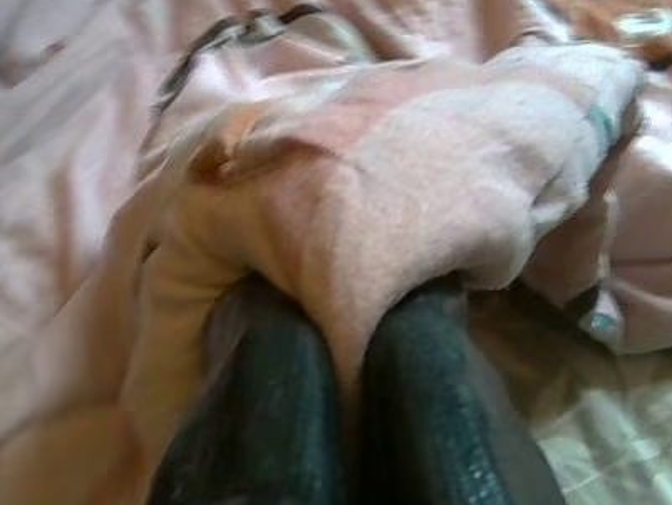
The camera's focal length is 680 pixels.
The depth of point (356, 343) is 67 mm.
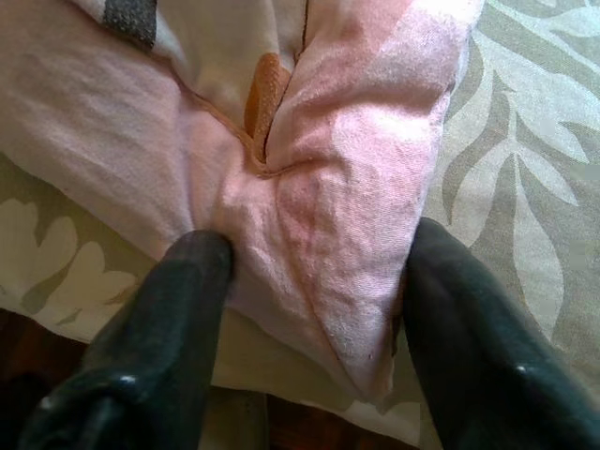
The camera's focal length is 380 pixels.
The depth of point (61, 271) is 120 mm.
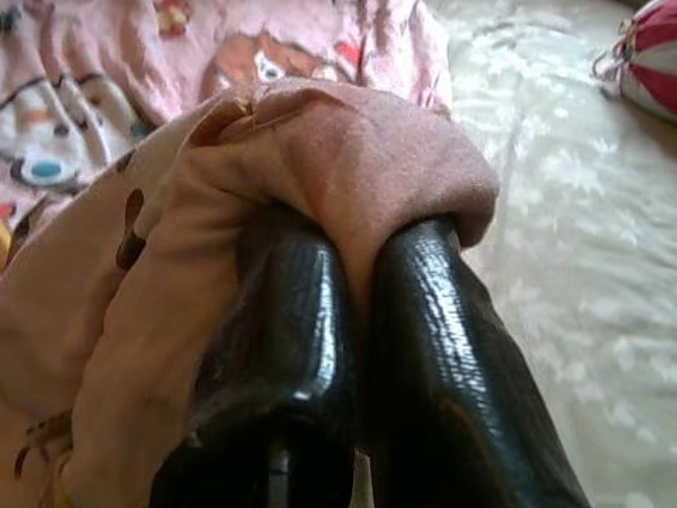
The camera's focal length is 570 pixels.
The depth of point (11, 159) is 556 mm.
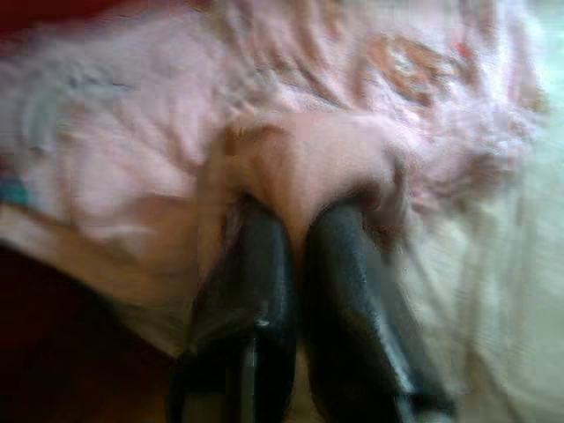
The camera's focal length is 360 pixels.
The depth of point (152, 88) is 572 mm.
